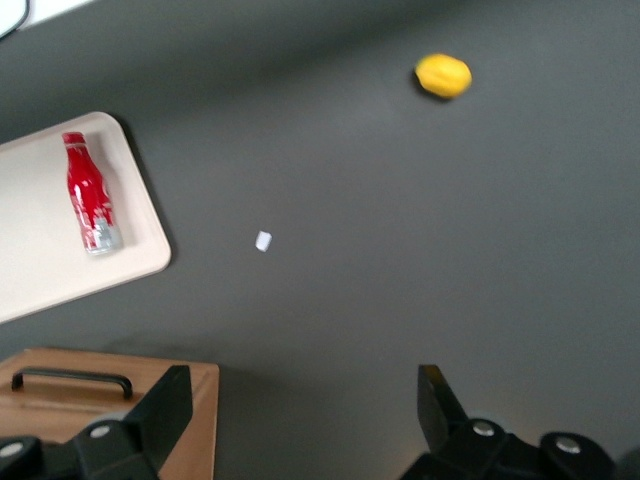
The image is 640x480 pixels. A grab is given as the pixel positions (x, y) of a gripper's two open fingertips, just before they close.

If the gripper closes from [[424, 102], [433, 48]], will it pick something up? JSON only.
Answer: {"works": true}

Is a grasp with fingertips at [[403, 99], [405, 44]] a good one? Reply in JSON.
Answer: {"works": false, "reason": "misses"}

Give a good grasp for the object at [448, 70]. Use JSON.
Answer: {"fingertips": [[433, 101], [449, 54]]}

